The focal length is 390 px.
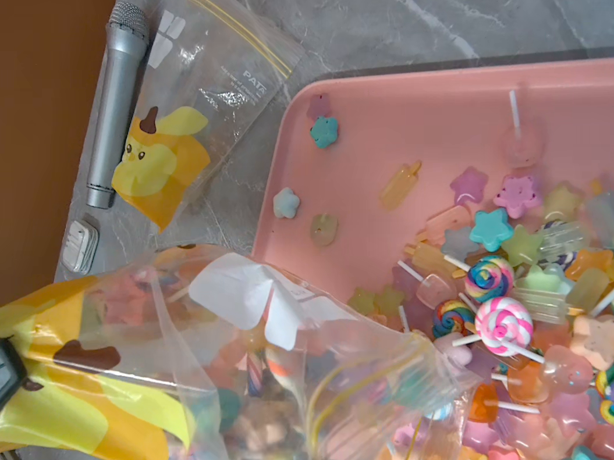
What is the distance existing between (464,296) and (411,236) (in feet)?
0.175

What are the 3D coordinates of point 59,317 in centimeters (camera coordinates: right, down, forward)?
(-9.5, 3.2, 15.2)

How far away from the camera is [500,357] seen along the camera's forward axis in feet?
0.670

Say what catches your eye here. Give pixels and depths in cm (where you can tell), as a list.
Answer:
- empty bag (208, 102): 36.8 cm
- ziploc bag (195, 355)

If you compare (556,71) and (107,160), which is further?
(107,160)

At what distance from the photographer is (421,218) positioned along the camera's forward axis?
0.858 ft

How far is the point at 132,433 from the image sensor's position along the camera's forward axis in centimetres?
14.6

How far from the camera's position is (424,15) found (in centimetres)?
29.5

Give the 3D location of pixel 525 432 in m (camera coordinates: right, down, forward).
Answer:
(0.118, 0.102, 0.200)

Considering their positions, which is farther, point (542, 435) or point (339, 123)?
point (339, 123)

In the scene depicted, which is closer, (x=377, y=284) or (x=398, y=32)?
(x=377, y=284)

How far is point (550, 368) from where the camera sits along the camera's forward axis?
18.5 cm

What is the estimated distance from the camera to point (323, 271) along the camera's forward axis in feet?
0.984

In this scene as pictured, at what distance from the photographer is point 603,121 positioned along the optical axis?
8.32 inches

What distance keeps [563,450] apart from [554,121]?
0.167m

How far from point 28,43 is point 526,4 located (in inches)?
24.31

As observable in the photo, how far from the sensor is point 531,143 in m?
0.228

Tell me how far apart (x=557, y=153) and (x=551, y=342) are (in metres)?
0.099
